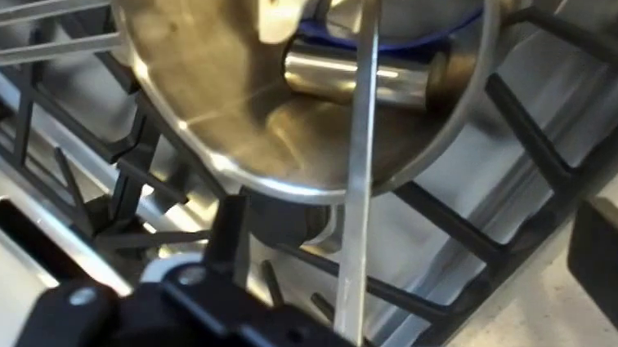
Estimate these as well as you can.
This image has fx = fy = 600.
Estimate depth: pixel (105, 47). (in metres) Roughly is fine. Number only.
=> 0.30
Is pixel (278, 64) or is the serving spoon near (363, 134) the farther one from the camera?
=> pixel (278, 64)
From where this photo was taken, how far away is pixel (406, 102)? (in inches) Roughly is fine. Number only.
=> 12
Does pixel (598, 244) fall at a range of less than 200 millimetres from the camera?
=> yes
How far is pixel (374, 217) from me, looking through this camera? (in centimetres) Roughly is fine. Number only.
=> 48
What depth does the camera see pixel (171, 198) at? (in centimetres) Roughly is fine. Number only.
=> 54
